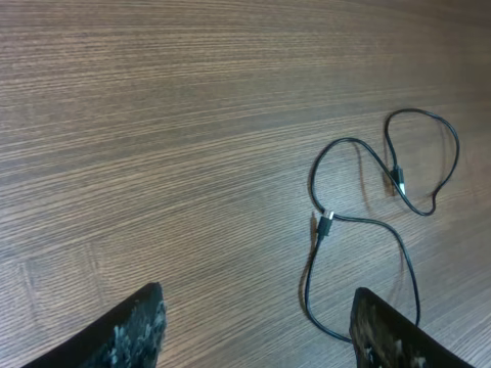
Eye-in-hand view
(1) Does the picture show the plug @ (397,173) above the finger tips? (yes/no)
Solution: yes
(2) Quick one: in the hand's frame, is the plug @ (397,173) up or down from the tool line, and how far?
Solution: down: 72mm
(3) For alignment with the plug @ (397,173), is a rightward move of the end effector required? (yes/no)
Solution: yes
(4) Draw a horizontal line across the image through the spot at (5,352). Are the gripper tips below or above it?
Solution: above
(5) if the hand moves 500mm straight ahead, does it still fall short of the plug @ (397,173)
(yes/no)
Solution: no
